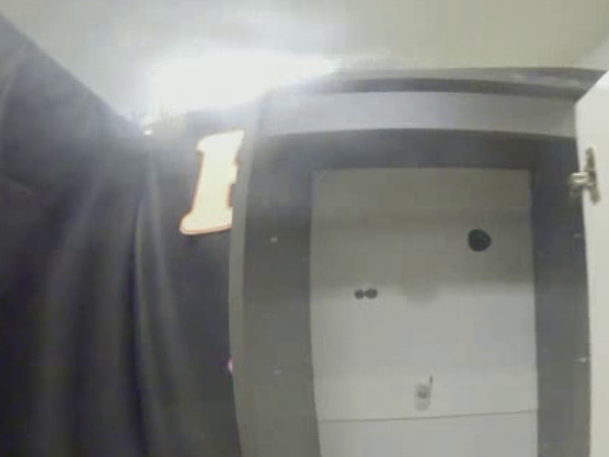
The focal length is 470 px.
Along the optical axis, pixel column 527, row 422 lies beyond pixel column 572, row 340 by 0.135 m.
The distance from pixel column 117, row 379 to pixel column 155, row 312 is 0.172 m.
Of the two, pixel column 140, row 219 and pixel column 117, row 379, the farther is pixel column 140, row 219.
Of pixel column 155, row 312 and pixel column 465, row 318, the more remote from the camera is pixel column 155, row 312.
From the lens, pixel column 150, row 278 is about 0.971 m away.
